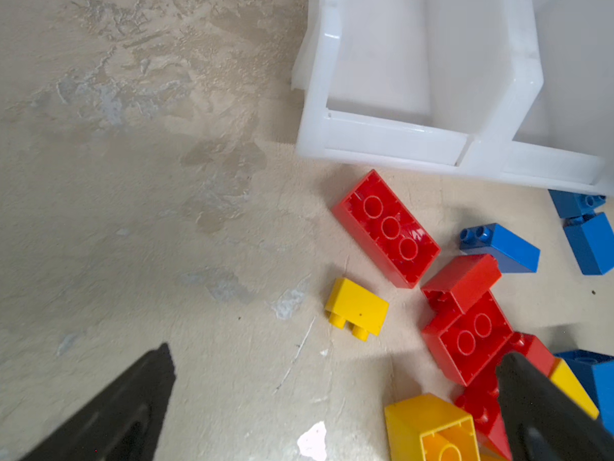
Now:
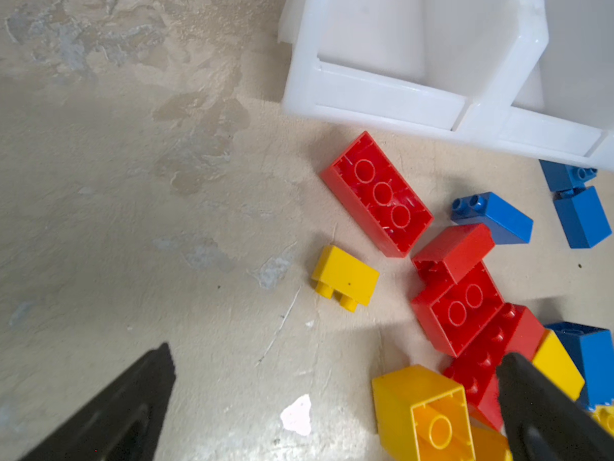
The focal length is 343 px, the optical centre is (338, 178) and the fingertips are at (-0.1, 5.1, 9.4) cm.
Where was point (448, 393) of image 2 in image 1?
[457, 422]
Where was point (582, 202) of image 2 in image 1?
[592, 229]
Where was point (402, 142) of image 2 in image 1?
[410, 176]
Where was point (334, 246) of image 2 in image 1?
[346, 277]
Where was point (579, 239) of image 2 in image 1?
[590, 266]
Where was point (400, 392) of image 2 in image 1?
[411, 420]
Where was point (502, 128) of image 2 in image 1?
[505, 162]
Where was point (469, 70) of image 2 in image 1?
[470, 109]
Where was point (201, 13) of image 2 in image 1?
[222, 67]
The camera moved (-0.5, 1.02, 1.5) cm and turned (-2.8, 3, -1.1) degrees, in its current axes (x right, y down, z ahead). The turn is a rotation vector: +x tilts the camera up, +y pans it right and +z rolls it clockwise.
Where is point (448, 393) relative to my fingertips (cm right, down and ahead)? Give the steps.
Same point in image 1: (457, 422)
Lens distortion: small
Without the rotation = (457, 422) rotated by (2.8, -3, 1.1) degrees = (429, 396)
Parallax in x = 429 - 448 = -19 px
Pixels from centre = 429 - 338 = 91 px
Depth = (focal length * move right - pixels from centre * move ahead) / parallax = (343 * (-0.5) - 91 * 1.5) / (-19) = (-171.5 - 136.5) / (-19) = -308 / (-19) = 16.2 cm
Right of the camera ~ 5.3 cm
Down from the camera ~ 9.5 cm
From the fingertips = (right, down, depth) - fingertips = (5.3, 9.5, 16.2) - (-0.1, 5.1, 9.4) = (5.4, 4.4, 6.8) cm
Between the fingers? no
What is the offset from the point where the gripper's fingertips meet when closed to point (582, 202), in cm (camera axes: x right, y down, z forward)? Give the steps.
Same point in image 1: (592, 229)
Lens distortion: small
Without the rotation = (592, 229) rotated by (2.8, -3, 1.1) degrees = (563, 215)
Parallax in x = 563 - 582 = -19 px
Pixels from centre = 563 - 338 = 225 px
Depth = (focal length * move right - pixels from centre * move ahead) / parallax = (343 * (-0.5) - 225 * 1.5) / (-19) = (-171.5 - 337.5) / (-19) = -509 / (-19) = 26.8 cm
Right of the camera ~ 19.2 cm
Down from the camera ~ 1.8 cm
From the fingertips = (right, down, depth) - fingertips = (19.2, 1.8, 26.8) - (-0.1, 5.1, 9.4) = (19.3, -3.3, 17.4) cm
Between the fingers? no
